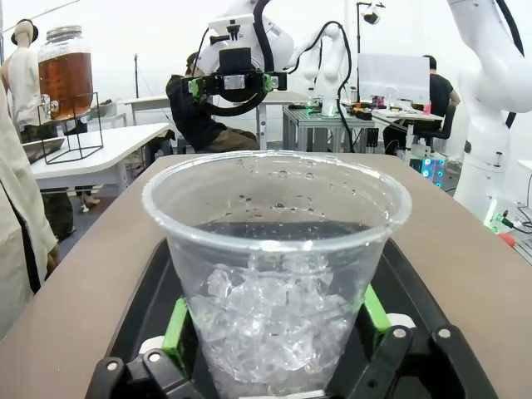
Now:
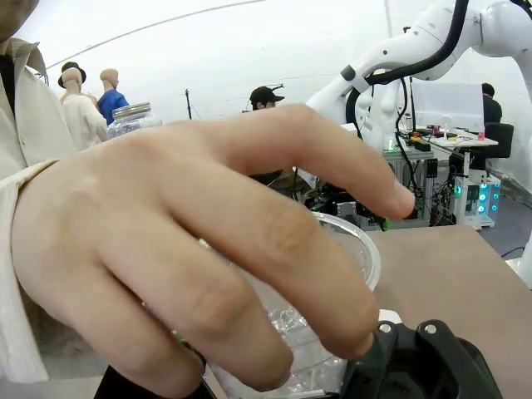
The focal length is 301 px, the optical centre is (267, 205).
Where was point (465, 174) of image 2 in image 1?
[407, 147]
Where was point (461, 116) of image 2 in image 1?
[406, 88]
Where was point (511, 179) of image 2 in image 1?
[458, 163]
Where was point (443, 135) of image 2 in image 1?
[386, 107]
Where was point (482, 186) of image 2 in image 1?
[426, 162]
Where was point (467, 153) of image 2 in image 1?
[411, 126]
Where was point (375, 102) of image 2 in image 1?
[320, 72]
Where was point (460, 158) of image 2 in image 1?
[403, 131]
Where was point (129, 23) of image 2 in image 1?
out of view
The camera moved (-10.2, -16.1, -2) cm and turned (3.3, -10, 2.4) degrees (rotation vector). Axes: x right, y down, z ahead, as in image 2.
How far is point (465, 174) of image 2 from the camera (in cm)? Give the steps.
In image 1: (407, 147)
Lens distortion: too large to triangulate
Depth ≈ 209.1 cm
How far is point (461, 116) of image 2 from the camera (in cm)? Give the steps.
In image 1: (406, 88)
Lens distortion: too large to triangulate
Depth ≈ 184.9 cm
